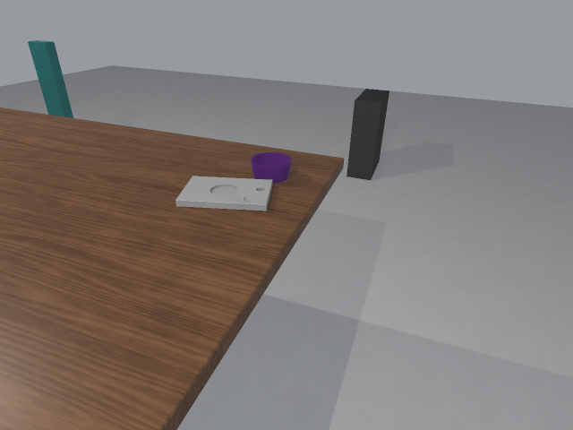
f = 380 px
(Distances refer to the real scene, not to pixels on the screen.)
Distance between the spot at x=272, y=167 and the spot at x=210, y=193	6 inches
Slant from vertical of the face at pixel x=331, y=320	90 degrees
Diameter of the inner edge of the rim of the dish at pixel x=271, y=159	3 inches
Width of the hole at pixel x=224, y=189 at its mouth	2 inches
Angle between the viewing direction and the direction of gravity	60 degrees
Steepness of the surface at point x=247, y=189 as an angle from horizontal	0 degrees
